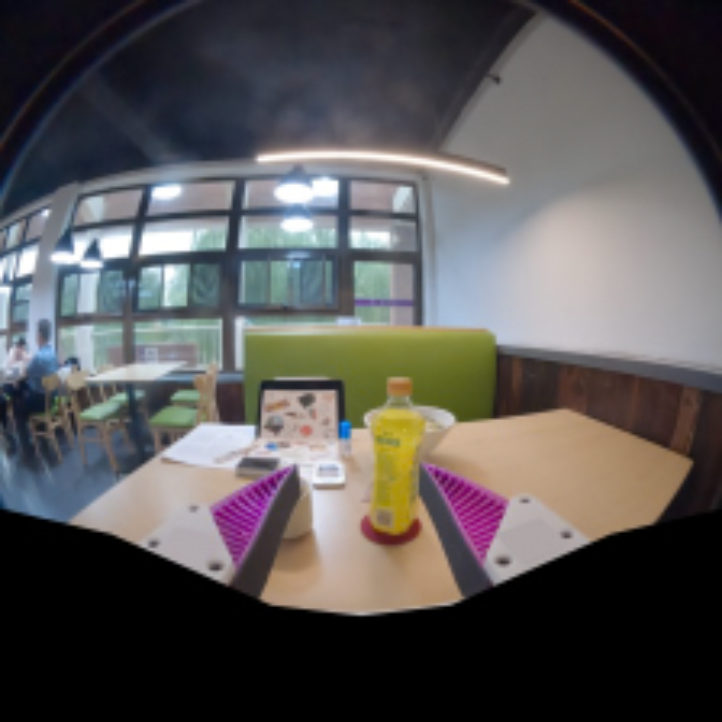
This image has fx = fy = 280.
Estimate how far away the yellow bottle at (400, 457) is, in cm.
32.0
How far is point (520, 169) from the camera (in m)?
1.26
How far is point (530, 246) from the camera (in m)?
1.36
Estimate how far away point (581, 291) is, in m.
0.99
